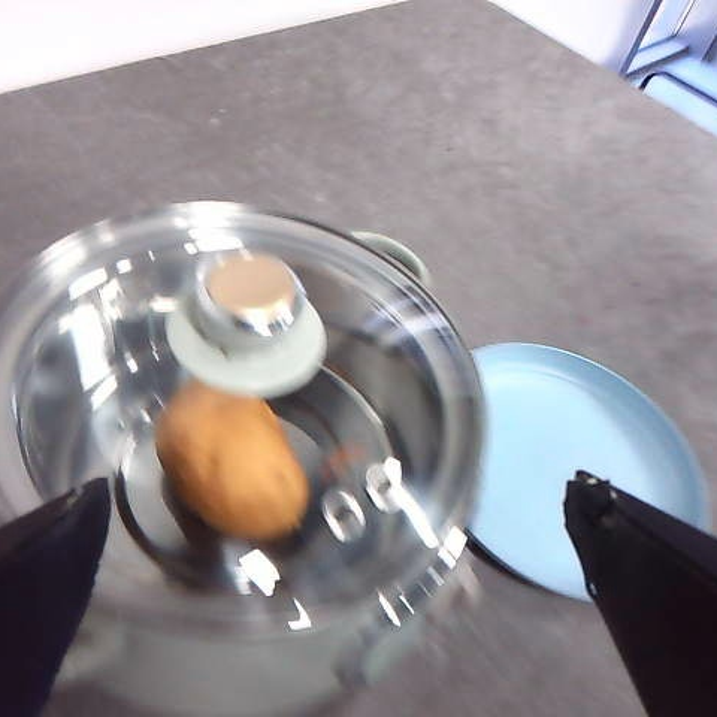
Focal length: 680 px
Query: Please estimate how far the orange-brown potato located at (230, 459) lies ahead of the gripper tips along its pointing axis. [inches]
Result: approx. 7in
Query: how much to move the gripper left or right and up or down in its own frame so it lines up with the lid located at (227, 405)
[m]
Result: left 0.06m and down 0.08m
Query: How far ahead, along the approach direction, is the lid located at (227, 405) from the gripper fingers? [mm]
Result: approx. 211mm
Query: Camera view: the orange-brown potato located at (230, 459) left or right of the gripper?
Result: left
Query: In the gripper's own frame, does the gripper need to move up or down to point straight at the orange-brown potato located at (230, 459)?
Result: down
